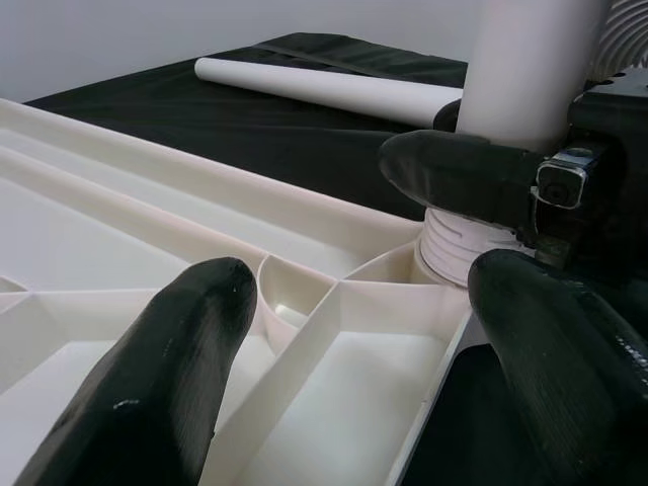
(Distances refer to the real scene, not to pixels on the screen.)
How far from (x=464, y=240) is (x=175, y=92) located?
0.444 m

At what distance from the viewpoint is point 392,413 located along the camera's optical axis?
15.0cm

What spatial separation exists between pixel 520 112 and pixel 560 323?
7.4 centimetres

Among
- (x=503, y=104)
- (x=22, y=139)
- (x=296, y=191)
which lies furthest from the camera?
(x=22, y=139)

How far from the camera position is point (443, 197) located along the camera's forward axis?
4.90 inches

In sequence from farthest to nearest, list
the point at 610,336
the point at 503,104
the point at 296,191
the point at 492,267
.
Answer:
the point at 296,191 → the point at 503,104 → the point at 492,267 → the point at 610,336

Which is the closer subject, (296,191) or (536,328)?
(536,328)

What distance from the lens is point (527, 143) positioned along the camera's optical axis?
12.1 cm

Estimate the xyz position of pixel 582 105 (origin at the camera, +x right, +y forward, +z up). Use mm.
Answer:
(66, 105, 35)

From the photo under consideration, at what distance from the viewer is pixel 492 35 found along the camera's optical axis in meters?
0.118

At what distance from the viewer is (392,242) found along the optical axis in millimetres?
195

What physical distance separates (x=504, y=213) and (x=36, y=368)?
18.9 centimetres

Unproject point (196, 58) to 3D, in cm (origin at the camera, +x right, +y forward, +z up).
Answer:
(-16.9, 50.6, 23.0)

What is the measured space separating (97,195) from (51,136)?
13.6 cm

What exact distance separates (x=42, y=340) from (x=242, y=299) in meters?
0.131

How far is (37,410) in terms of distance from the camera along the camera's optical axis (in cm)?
15.1

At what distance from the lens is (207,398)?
0.071m

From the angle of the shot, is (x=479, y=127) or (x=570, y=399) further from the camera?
(x=479, y=127)

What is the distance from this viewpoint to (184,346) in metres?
0.063

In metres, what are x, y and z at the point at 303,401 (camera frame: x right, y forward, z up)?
(-0.011, 0.156, -0.062)

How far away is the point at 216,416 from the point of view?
3.14 inches

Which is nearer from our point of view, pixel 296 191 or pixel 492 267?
pixel 492 267

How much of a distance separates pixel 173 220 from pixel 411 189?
14.1cm
